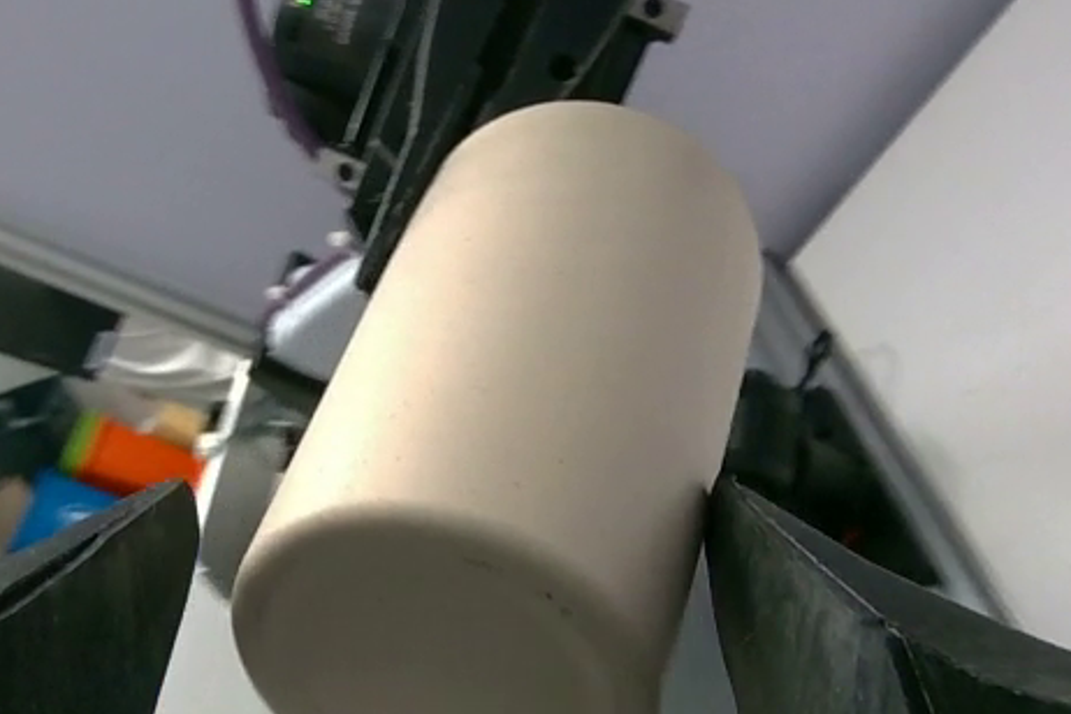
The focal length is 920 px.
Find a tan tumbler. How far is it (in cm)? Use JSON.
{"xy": [474, 552], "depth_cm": 10.8}
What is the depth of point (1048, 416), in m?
0.55
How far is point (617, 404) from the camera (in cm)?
12.7
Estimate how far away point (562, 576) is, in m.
0.11
